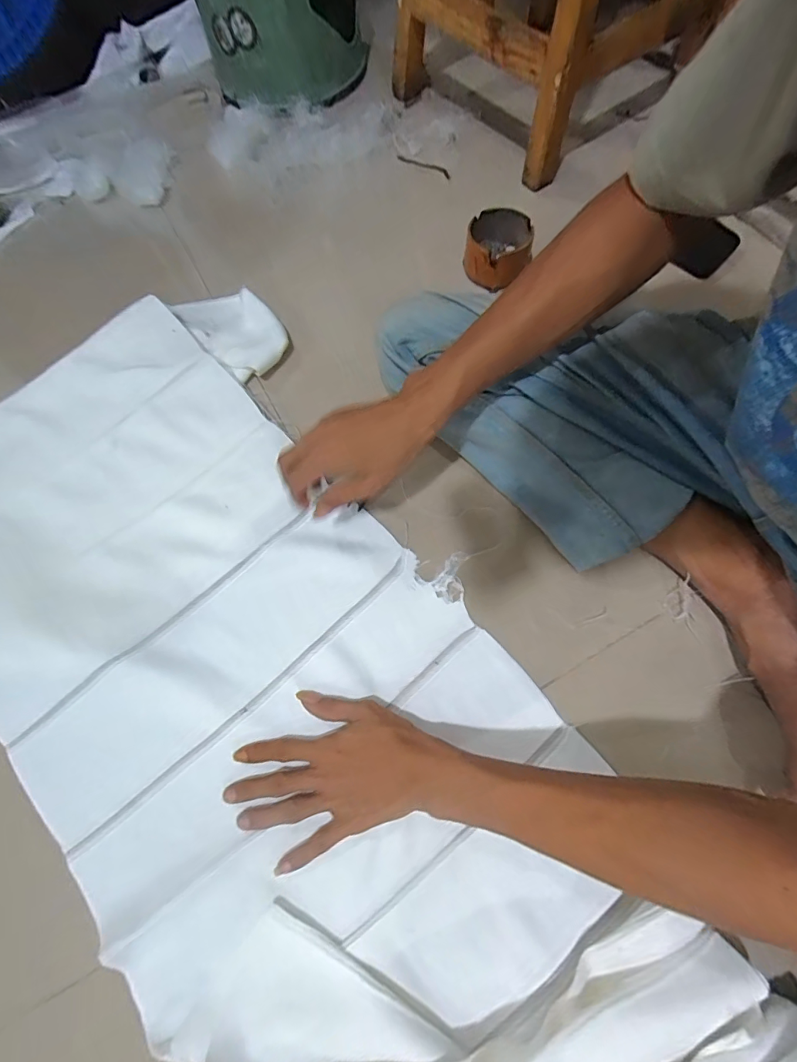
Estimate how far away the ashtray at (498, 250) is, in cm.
55.9
